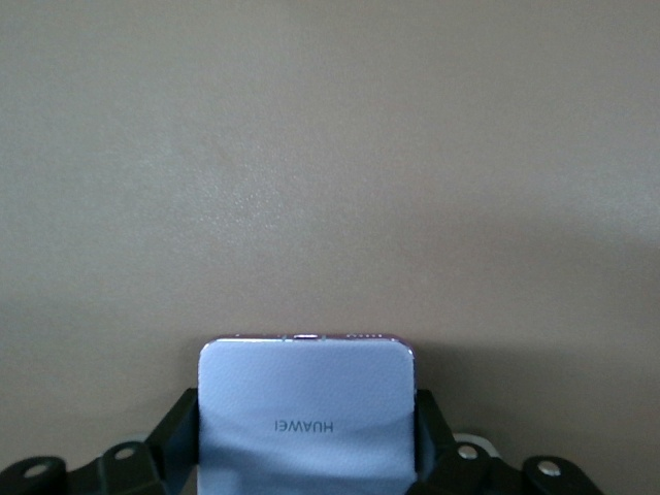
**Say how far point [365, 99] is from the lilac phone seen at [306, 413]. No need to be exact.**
12 cm

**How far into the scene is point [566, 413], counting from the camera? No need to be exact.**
15 cm

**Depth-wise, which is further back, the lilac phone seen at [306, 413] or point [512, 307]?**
Point [512, 307]

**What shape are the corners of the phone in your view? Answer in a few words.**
Rounded

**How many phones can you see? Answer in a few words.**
Just one

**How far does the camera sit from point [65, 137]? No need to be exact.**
15 cm

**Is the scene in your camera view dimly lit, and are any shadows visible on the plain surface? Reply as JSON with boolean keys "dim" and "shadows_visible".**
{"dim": true, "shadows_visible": true}

